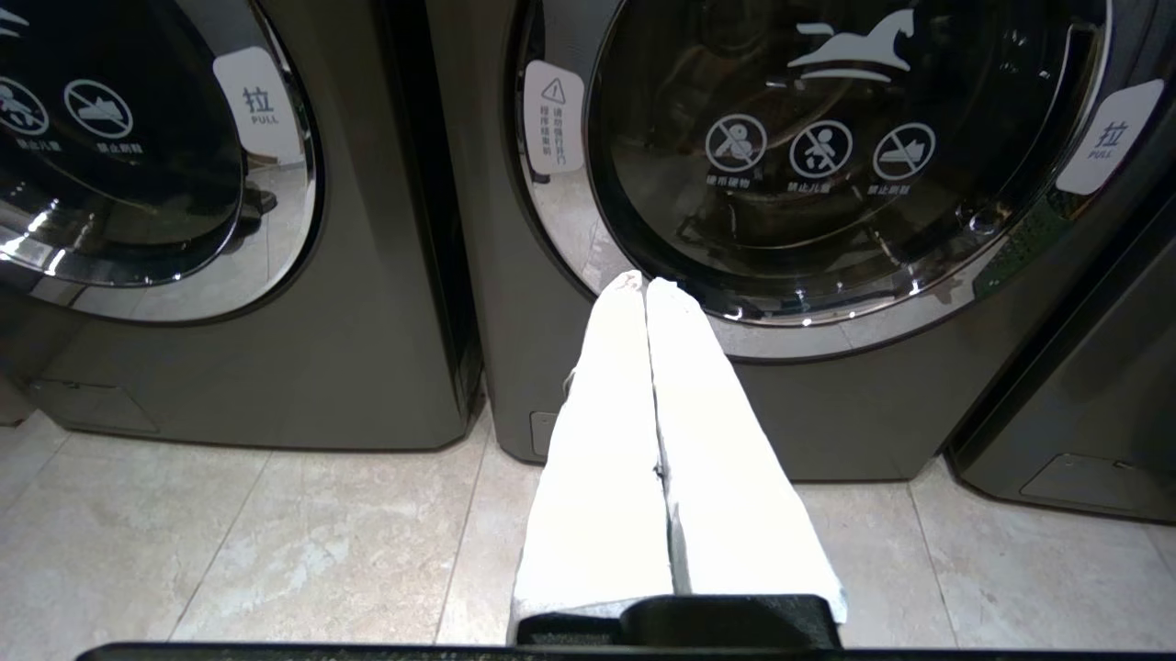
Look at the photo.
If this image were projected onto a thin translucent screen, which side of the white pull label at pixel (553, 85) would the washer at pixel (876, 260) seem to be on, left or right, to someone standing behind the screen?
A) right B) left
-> B
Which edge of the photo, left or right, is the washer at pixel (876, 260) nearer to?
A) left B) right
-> B
